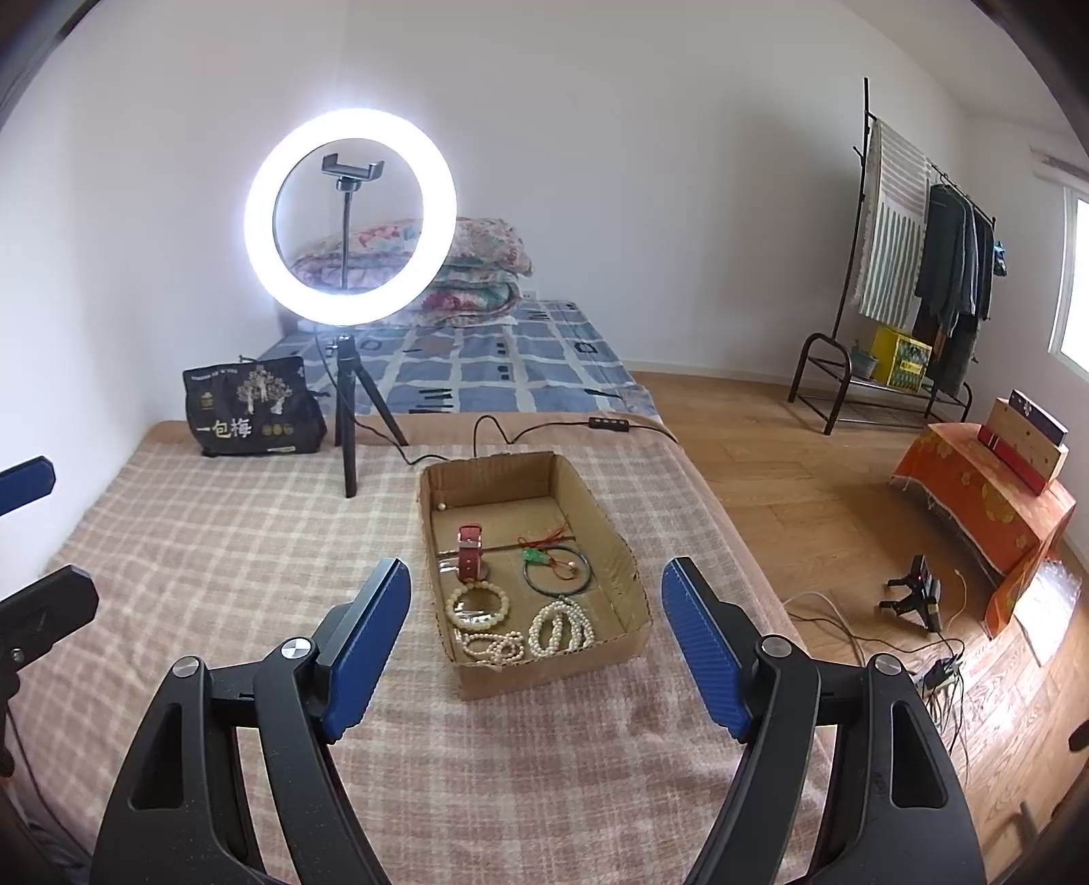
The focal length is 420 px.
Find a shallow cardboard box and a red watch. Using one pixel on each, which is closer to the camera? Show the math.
Shallow cardboard box: at (519, 495), depth ≈ 51.1 cm
Red watch: at (470, 545), depth ≈ 36.8 cm
Depths: 36.8 < 51.1
Closer to the camera: red watch
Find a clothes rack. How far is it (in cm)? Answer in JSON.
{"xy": [834, 367], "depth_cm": 155.8}
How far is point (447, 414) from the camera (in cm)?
69.4
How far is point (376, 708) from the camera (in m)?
0.274
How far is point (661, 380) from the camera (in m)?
1.807
